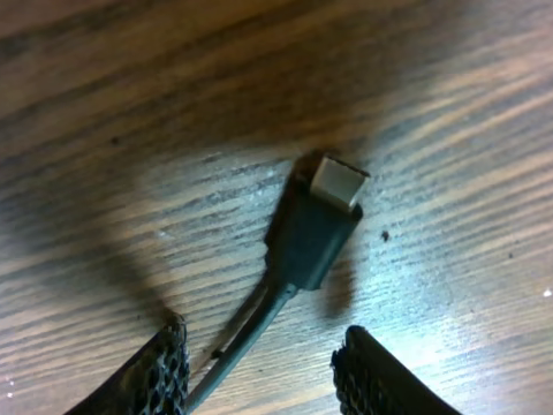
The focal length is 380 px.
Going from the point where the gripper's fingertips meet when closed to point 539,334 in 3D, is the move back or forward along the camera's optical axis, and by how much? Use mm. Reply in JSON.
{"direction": "forward", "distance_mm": 23}

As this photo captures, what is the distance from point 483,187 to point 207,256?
0.185ft

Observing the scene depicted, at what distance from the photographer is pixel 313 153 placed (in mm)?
64

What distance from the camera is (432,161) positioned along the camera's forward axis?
0.220ft

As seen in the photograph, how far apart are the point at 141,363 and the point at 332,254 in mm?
41

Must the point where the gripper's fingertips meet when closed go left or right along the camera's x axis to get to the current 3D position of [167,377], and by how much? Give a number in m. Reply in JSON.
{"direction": "left", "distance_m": 0.020}

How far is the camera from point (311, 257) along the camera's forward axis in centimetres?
7.3

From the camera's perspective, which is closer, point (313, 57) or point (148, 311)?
point (313, 57)

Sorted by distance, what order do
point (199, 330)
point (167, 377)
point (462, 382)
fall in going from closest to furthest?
1. point (167, 377)
2. point (199, 330)
3. point (462, 382)

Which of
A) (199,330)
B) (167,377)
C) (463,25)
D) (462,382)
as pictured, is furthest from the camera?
(462,382)

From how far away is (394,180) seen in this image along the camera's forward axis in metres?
0.069

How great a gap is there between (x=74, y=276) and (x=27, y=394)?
0.065m

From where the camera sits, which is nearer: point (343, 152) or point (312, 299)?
point (343, 152)

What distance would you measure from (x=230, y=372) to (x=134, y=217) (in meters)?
0.069

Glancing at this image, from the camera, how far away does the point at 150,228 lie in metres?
0.072

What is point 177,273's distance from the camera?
81 mm

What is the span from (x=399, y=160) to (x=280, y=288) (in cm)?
3.8

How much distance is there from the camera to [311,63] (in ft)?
0.174

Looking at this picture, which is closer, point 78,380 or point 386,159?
point 386,159

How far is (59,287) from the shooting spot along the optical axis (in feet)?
0.265

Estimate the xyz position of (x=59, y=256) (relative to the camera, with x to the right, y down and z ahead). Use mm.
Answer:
(-44, 10, 74)

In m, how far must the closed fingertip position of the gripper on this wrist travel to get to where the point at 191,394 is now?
0.041

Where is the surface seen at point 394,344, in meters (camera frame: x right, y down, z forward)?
(0.035, 0.041, 0.112)

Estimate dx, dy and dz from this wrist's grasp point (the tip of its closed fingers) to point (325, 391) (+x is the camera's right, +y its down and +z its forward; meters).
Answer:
(0.019, 0.030, 0.037)

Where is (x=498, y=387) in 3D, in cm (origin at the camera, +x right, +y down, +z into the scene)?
(8.6, 7.0, 14.6)

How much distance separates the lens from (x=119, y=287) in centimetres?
8.3
